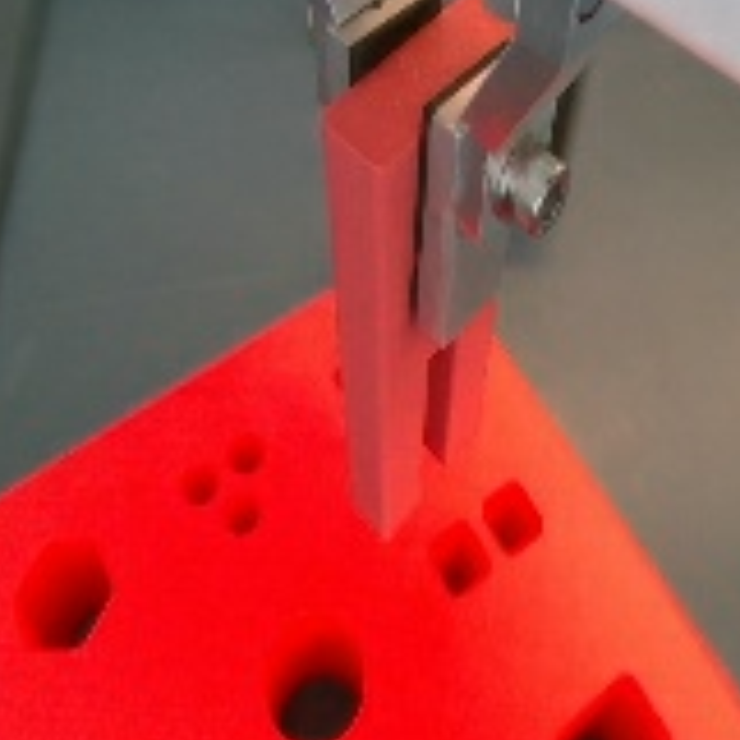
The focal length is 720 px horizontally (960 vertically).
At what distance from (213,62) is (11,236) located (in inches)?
6.22

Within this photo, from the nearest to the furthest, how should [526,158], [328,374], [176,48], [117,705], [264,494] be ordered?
[526,158] → [117,705] → [264,494] → [328,374] → [176,48]

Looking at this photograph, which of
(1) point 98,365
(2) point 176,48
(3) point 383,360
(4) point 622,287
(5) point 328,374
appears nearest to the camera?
(3) point 383,360

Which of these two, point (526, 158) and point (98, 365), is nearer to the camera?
point (526, 158)

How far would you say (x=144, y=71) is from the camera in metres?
0.481

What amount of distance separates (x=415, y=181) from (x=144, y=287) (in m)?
0.303

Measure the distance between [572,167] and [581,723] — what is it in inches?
10.45

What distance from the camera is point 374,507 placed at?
0.579 ft

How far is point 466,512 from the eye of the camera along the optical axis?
0.900ft

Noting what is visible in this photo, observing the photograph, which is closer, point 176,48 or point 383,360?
point 383,360

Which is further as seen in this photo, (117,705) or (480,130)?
(117,705)

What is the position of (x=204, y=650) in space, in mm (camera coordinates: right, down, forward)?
(-58, 74, 250)

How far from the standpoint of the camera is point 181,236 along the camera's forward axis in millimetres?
411

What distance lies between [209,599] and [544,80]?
0.196 meters

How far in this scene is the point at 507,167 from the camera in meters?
0.109

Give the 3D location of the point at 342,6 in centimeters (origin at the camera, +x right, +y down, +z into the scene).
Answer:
(-0.5, -4.6, 12.3)

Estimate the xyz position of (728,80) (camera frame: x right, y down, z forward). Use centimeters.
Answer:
(23.6, -14.3, 47.6)

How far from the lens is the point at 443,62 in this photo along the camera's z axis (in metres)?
0.124

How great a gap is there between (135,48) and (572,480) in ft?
1.227

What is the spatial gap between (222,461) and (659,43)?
15.12 inches

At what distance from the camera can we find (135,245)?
1.339ft

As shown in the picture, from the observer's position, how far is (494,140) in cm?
10.9

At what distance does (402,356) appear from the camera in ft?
0.474
